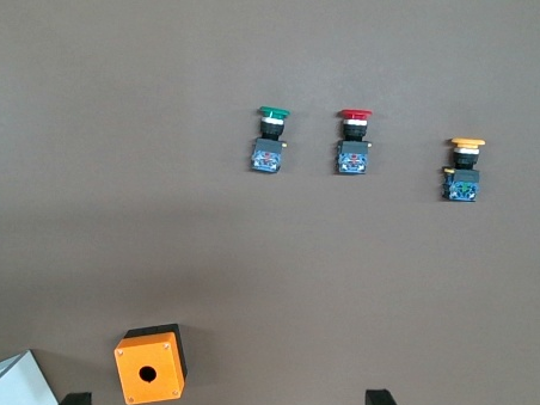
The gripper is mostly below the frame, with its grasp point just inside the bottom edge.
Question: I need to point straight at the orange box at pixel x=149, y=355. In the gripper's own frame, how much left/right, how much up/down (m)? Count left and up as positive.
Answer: (+0.123, -0.144)

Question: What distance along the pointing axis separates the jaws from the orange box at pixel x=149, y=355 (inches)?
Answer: 15.9

